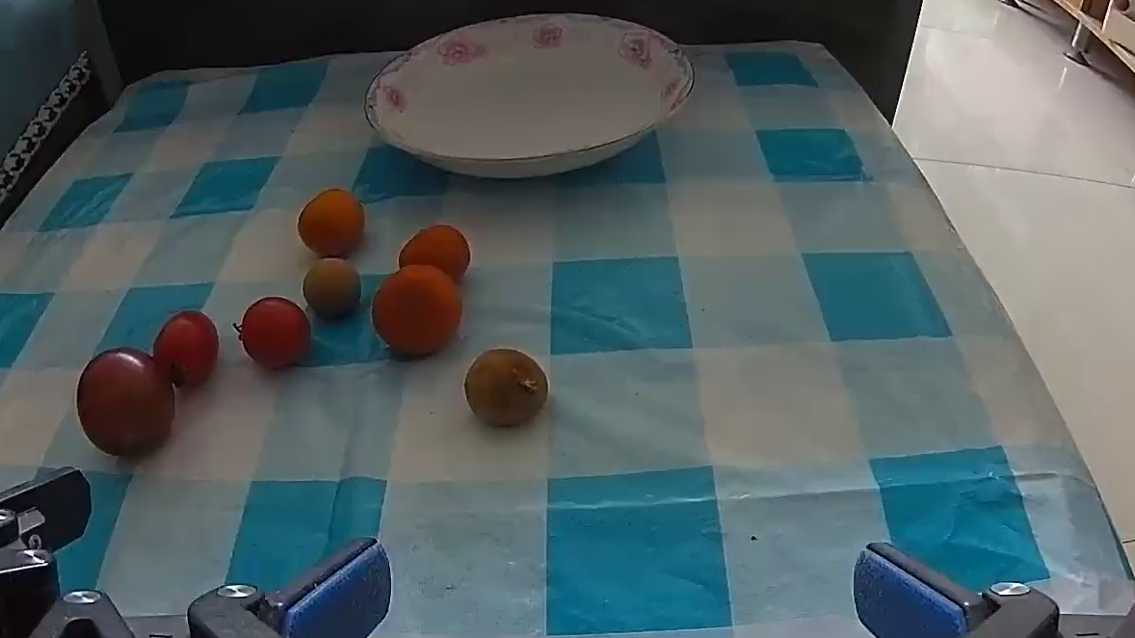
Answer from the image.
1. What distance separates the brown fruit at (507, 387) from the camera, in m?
Around 0.240 metres.
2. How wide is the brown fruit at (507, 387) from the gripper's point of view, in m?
Around 0.029 metres.
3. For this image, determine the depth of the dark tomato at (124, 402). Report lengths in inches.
Around 8.5 inches.
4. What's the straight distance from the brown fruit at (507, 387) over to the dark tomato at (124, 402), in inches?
Around 5.8 inches.
